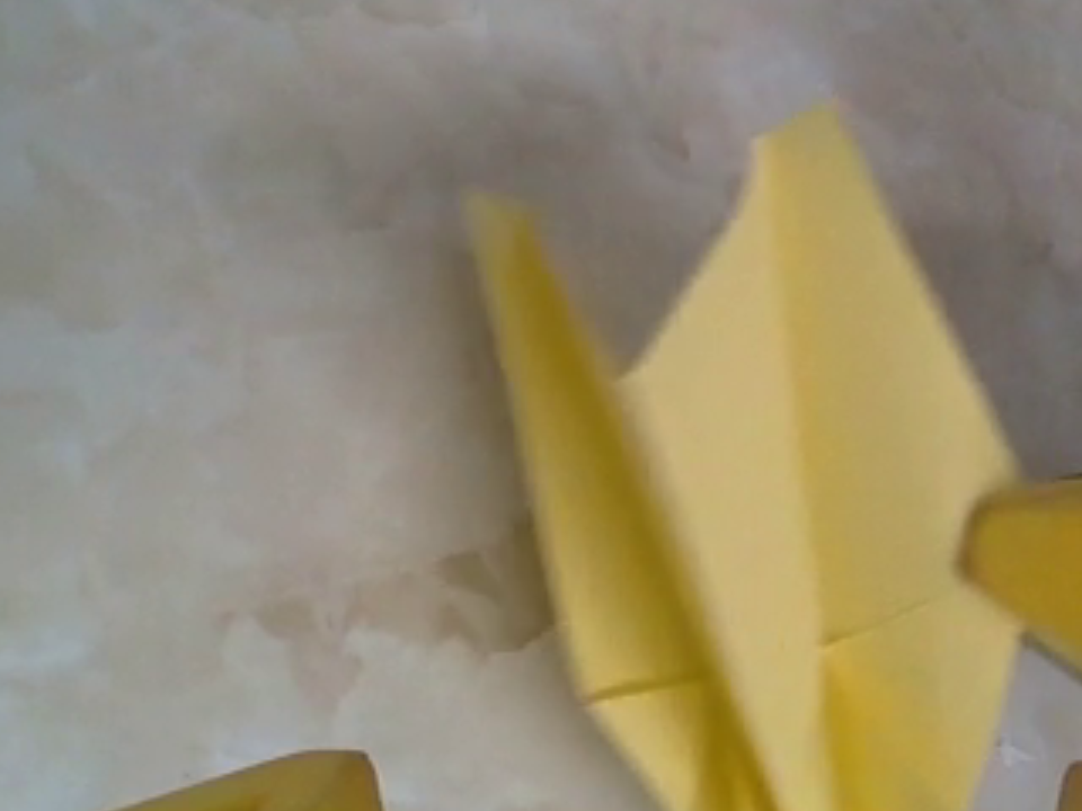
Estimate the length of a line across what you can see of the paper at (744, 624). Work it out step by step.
Real size ≈ 7.7 cm
Edge pixels: (569, 668), (957, 571)
Size in pixels = √((957 - 569)² + (668 - 571)²) = 400 px
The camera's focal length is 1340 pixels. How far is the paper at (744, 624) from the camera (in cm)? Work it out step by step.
Depth = focal length · real size / size in pixels = 1340 · 7.7 / 400 = 25.8 cm
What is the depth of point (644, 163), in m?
0.31
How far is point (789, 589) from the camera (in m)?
0.25
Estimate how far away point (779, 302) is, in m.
0.25
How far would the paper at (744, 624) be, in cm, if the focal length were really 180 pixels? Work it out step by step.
Depth = focal length · real size / size in pixels = 180 · 7.7 / 400 = 3.5 cm
